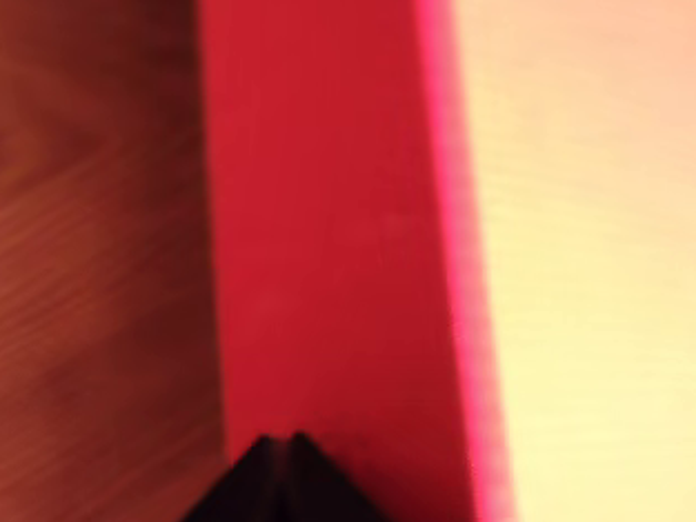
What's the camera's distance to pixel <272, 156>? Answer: roughly 14.6 centimeters
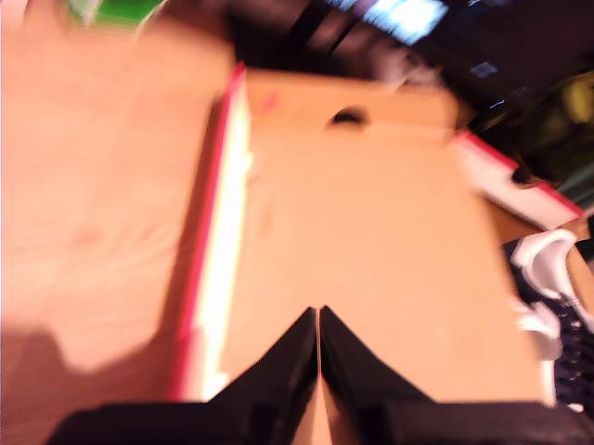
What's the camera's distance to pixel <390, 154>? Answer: roughly 41.2 centimeters
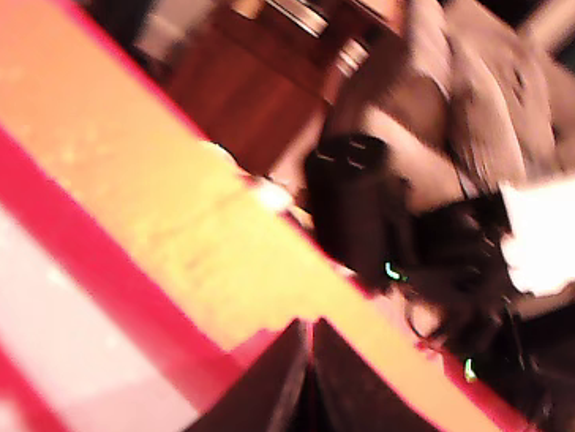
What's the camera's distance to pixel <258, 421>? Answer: roughly 9.4 centimeters
